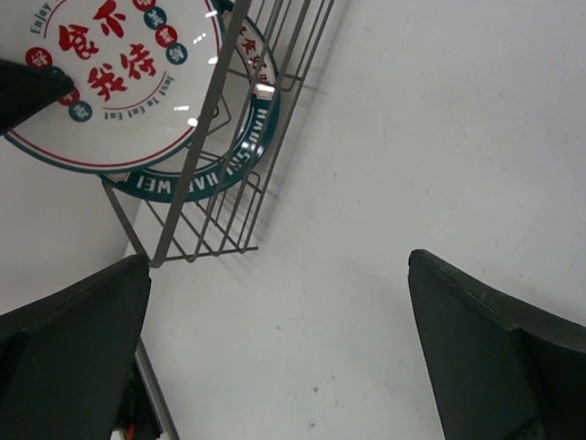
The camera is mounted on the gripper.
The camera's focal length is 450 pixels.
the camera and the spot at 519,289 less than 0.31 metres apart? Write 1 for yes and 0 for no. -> 1
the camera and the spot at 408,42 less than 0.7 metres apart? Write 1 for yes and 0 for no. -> 1
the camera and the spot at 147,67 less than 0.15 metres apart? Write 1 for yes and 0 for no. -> 0
